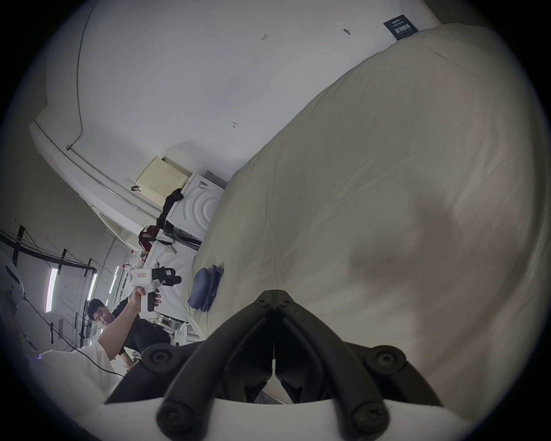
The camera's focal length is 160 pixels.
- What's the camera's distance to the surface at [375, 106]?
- The surface at [375, 106] sits about 0.263 meters away.
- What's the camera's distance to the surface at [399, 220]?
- The surface at [399, 220] sits about 0.152 meters away.
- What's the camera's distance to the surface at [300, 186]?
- The surface at [300, 186] sits about 0.361 meters away.
